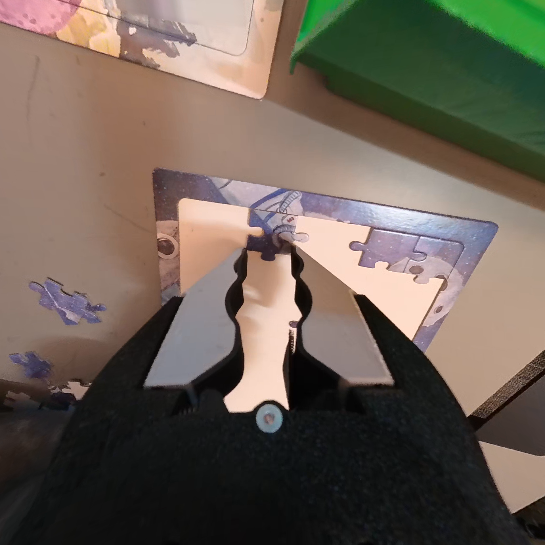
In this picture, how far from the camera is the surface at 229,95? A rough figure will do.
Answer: 12 cm
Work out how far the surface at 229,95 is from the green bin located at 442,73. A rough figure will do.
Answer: 10 cm
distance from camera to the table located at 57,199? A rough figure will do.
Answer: 15 cm
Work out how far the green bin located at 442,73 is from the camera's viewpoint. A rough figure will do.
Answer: 5 cm
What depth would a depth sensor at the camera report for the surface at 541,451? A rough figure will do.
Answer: 24 cm
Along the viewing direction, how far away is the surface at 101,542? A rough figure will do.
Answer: 4 cm
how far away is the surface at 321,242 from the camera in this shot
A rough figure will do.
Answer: 15 cm
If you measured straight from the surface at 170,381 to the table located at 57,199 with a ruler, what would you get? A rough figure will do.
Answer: 16 cm
